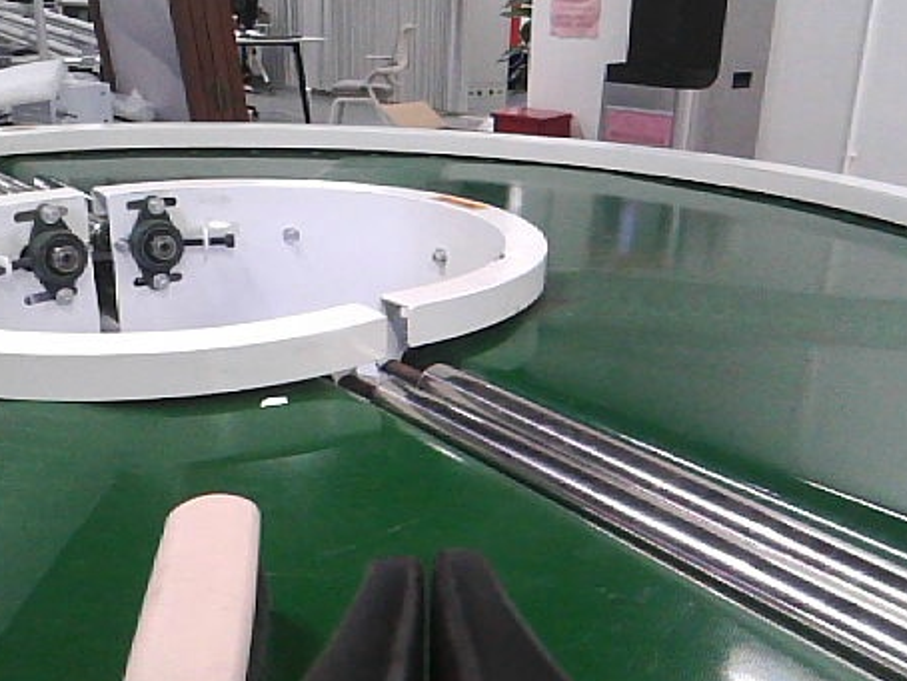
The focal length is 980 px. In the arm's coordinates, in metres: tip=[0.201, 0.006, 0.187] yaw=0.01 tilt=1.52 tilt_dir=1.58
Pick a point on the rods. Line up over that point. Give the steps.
Rods: at (740, 520)
Going straight down, the gripper lands: below the picture
Error right in the picture ≈ 0.169 m
Error up in the picture ≈ 0.335 m
Picture right, in the arm's axes = (cos(yaw), sin(yaw)) = (cos(0.01), sin(0.01)) = (1.000, 0.010)
Picture up, in the arm's axes = (-sin(yaw), cos(yaw)) = (-0.010, 1.000)
Move = error right × picture right + error up × picture up = 0.169 × (1.000, 0.010) + 0.335 × (-0.010, 1.000) = (0.166, 0.337) m
Goal = tip + move = (0.201, 0.006) + (0.166, 0.337) = (0.367, 0.343) m
Distance to move = √(0.166² + 0.337²) = 0.376 m
Lined up to begin with (within 0.02 m)? 0.376 ≥ 0.02, so no
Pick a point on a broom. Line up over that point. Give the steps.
Broom: at (190, 632)
Going straight down, the gripper lands: below the picture
Error right in the picture ≈ -0.070 m
Error up in the picture ≈ 0.160 m
Picture right, in the arm's axes = (cos(yaw), sin(yaw)) = (cos(0.01), sin(0.01)) = (1.000, 0.010)
Picture up, in the arm's axes = (-sin(yaw), cos(yaw)) = (-0.010, 1.000)
Move = error right × picture right + error up × picture up = -0.070 × (1.000, 0.010) + 0.160 × (-0.010, 1.000) = (-0.072, 0.159) m
Goal = tip + move = (0.201, 0.006) + (-0.072, 0.159) = (0.129, 0.165) m
Distance to move = √((-0.072)² + 0.159²) = 0.175 m
Lined up to begin with (within 0.02 m)? 0.175 ≥ 0.02, so no
